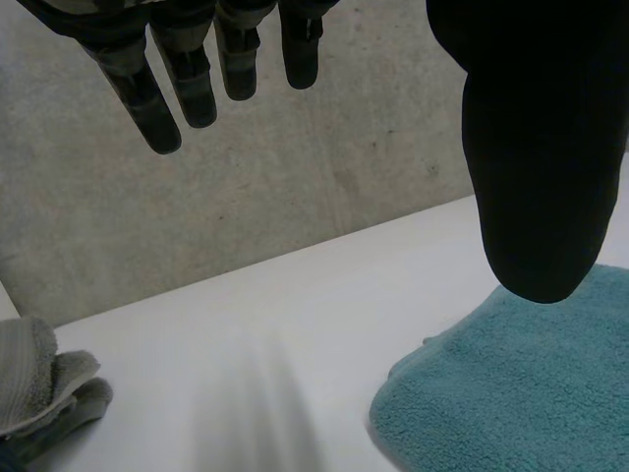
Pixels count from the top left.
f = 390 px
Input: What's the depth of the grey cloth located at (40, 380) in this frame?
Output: approx. 30.3 cm
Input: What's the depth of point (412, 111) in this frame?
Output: approx. 72.4 cm
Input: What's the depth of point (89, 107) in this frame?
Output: approx. 58.6 cm
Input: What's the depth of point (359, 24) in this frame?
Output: approx. 65.9 cm
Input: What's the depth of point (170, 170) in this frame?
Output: approx. 63.9 cm
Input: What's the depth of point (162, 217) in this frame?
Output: approx. 65.5 cm
